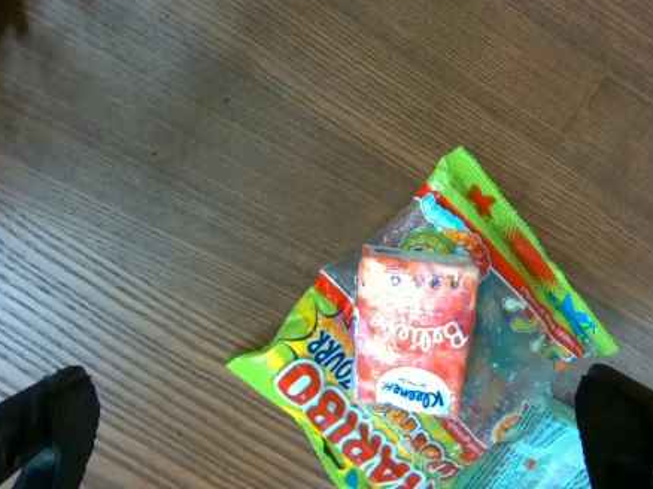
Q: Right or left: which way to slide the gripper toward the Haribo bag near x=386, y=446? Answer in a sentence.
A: In the photo, the Haribo bag near x=386, y=446 is found to the right of the gripper.
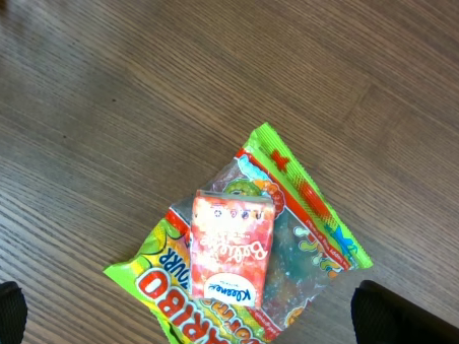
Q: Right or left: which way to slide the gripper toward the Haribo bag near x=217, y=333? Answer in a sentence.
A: In the photo, the Haribo bag near x=217, y=333 is found to the right of the gripper.
